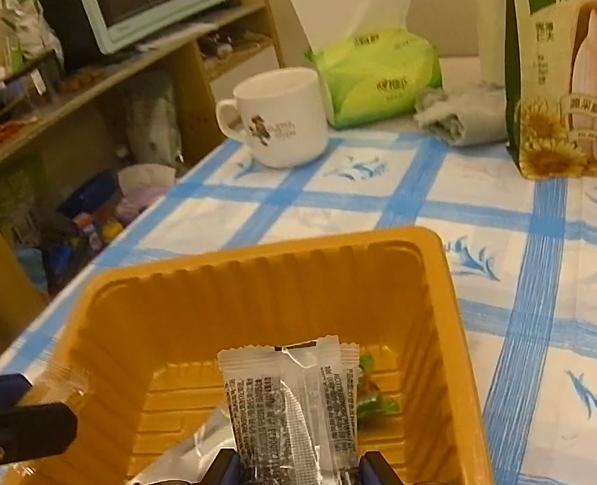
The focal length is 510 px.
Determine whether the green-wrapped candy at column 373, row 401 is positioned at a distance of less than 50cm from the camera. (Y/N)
Y
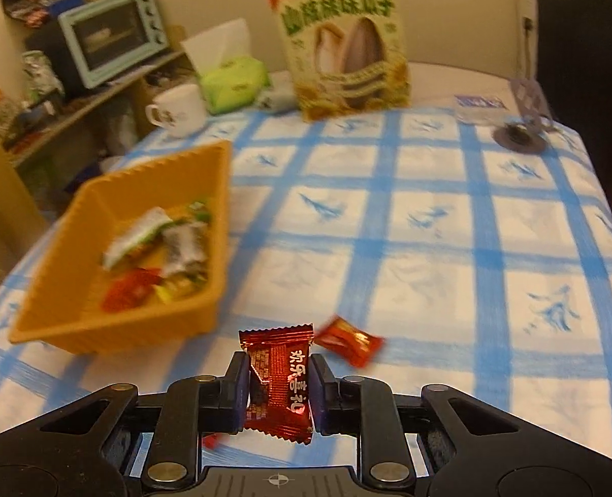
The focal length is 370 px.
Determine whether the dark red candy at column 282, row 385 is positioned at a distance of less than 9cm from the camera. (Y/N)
N
